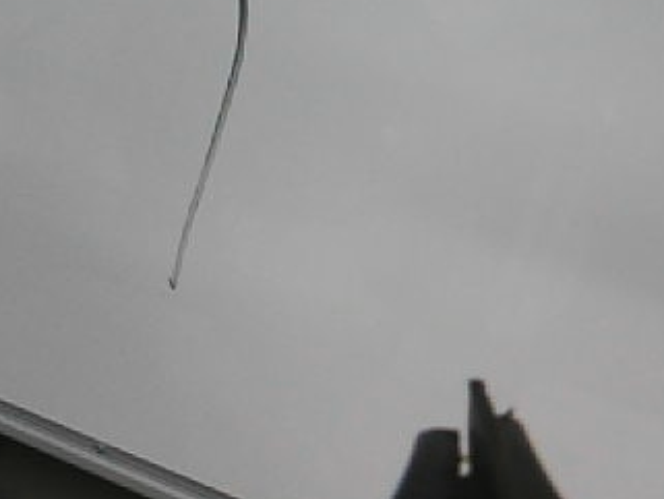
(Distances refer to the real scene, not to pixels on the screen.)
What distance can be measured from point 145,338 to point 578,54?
249 mm

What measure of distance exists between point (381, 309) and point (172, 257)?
10.7 cm

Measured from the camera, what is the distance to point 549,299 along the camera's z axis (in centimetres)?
37.0

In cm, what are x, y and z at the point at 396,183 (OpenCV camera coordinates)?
(2.5, -2.6, 39.3)

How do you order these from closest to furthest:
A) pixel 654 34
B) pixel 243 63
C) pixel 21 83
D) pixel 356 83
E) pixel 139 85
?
pixel 654 34 < pixel 356 83 < pixel 243 63 < pixel 139 85 < pixel 21 83

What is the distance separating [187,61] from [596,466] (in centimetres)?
23.3

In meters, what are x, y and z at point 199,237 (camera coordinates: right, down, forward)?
(-0.057, -0.006, 0.456)

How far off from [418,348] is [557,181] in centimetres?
9.4

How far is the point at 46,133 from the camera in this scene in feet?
1.597

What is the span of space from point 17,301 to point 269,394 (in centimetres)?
14.9

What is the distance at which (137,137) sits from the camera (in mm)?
460

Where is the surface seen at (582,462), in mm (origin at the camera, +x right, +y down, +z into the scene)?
(94, 80, 378)

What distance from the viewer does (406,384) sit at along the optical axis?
414 mm

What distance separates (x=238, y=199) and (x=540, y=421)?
0.157m

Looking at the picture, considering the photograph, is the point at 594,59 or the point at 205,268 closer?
the point at 594,59

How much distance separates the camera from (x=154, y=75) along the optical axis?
446 millimetres

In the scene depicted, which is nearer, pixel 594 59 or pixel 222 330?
pixel 594 59

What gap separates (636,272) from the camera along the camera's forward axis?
34.9 centimetres

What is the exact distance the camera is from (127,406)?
1.656 ft

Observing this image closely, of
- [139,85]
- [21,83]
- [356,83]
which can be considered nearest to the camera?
[356,83]

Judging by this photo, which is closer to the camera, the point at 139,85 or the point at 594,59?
the point at 594,59

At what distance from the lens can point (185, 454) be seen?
0.491 metres

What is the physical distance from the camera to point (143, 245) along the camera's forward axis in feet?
1.556
